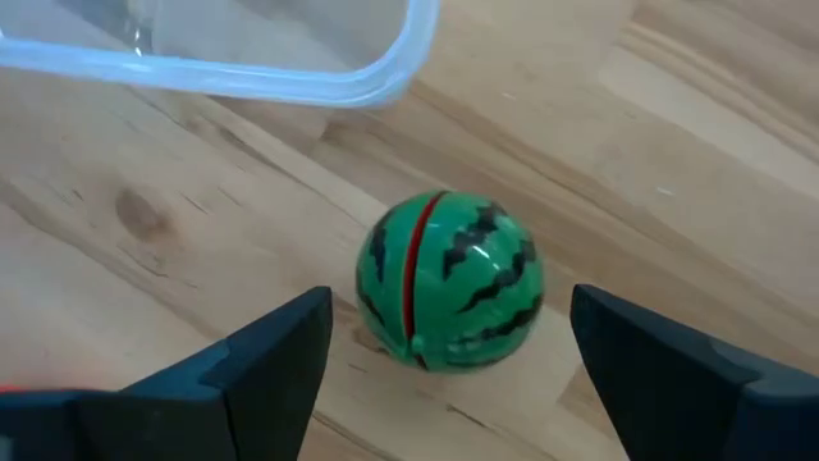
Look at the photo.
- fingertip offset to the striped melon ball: Left 0.1 cm, up 0.2 cm, forward 1.0 cm
